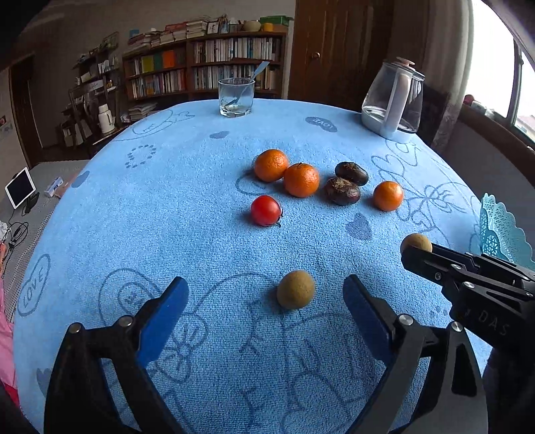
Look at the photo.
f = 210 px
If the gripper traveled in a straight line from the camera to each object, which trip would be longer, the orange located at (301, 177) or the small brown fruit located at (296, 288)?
the orange

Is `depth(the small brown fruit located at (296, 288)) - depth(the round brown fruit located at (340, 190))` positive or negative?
negative

